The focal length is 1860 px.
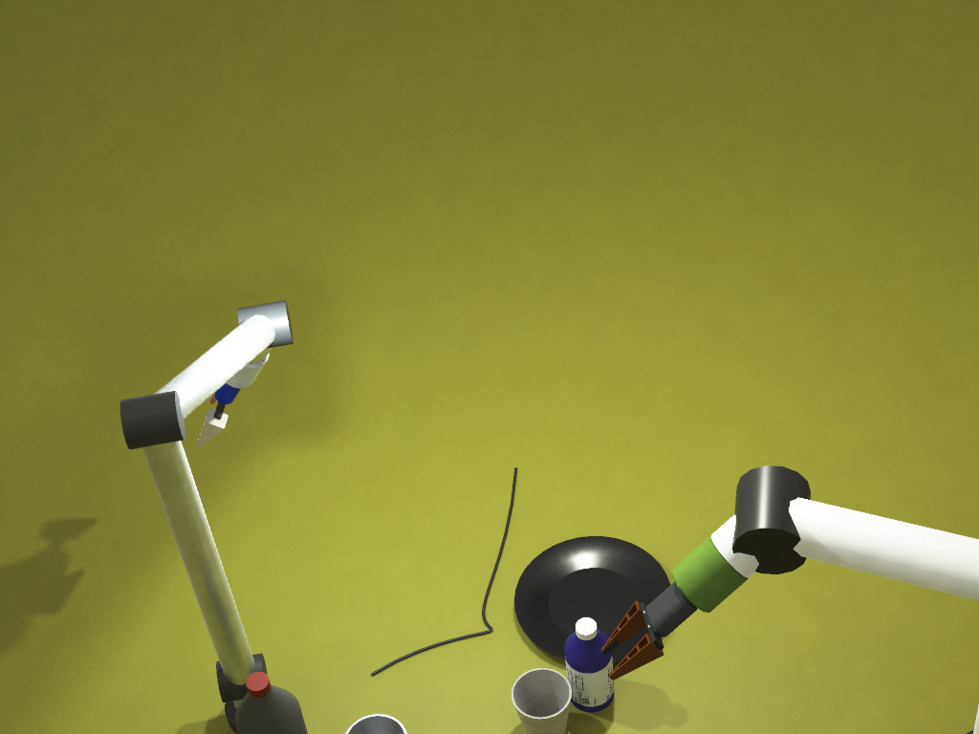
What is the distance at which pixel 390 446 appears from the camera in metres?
3.090

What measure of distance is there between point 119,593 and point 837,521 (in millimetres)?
1228

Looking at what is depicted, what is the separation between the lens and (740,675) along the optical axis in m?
2.718

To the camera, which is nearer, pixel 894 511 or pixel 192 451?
pixel 894 511

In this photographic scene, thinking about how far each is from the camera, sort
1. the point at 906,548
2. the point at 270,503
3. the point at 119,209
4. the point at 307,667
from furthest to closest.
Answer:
the point at 119,209 → the point at 270,503 → the point at 307,667 → the point at 906,548

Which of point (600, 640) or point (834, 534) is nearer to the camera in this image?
point (834, 534)

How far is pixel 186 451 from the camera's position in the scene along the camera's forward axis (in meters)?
3.122

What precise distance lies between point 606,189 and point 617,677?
4.468ft

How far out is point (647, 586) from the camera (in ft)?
9.291

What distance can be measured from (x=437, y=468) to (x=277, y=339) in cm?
62.1

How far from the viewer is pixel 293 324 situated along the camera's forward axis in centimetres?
331.4

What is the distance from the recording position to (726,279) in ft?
10.817

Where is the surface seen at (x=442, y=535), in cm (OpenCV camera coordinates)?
(-7.5, 26.8, 294.9)

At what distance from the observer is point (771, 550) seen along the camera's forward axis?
227.5 cm

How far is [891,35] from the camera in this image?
12.284 feet

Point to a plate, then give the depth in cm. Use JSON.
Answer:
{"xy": [585, 590], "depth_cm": 284.5}

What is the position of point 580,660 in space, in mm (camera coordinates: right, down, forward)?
(128, 414, 2614)

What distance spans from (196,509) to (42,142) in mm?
1639
